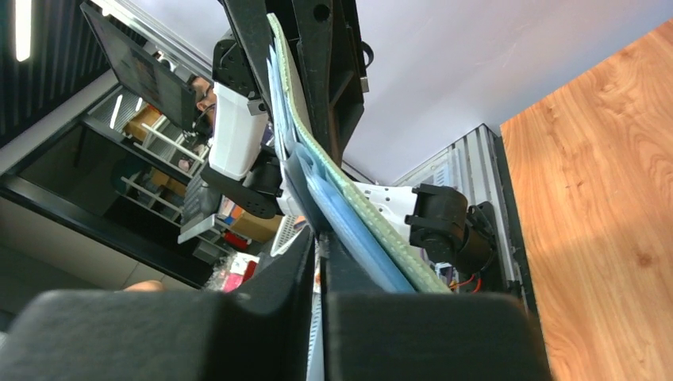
Farther one, the spot at pixel (637, 316) or the spot at pixel (67, 51)?
(A) the spot at pixel (637, 316)
(B) the spot at pixel (67, 51)
-> (B)
Which is farther from the spot the photo was taken from, the spot at pixel (544, 191) or the spot at pixel (72, 138)?
(A) the spot at pixel (544, 191)
(B) the spot at pixel (72, 138)
-> (B)
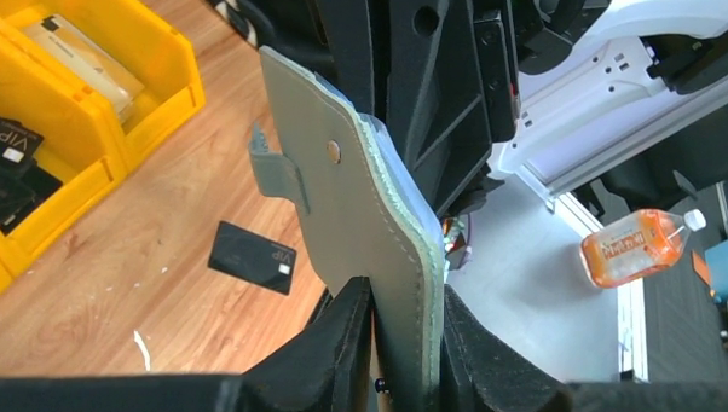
Farther one, the spot at pixel (100, 71) or the spot at pixel (438, 352)?
(A) the spot at pixel (438, 352)
(B) the spot at pixel (100, 71)
-> (B)
Which is farther from the spot the photo was taken from, the spot at pixel (364, 140) or the spot at pixel (683, 58)?
(A) the spot at pixel (683, 58)
(B) the spot at pixel (364, 140)
-> (A)
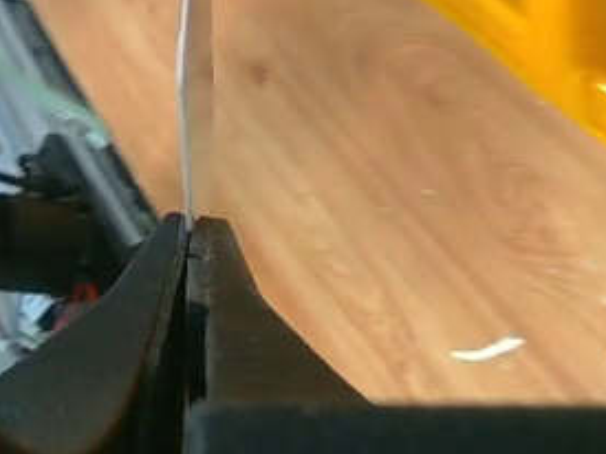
Farther one, the spot at pixel (56, 137) or the spot at pixel (499, 192)?
(A) the spot at pixel (56, 137)
(B) the spot at pixel (499, 192)
-> (A)
Which is farther from the spot the photo was taken from, the spot at pixel (234, 177) or the spot at pixel (424, 212)?
(A) the spot at pixel (234, 177)
(B) the spot at pixel (424, 212)
-> (A)
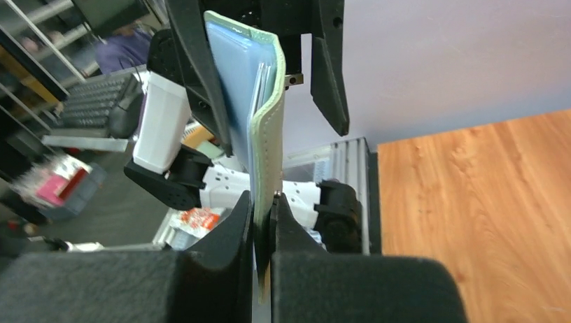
Farther one, the spot at pixel (295, 120) or the spot at pixel (276, 184)?
(A) the spot at pixel (276, 184)
(B) the spot at pixel (295, 120)
-> (B)
Which is farther from the spot the photo was taken from, the spot at pixel (189, 192) or the spot at pixel (78, 224)?
(A) the spot at pixel (78, 224)
(B) the spot at pixel (189, 192)
-> (A)
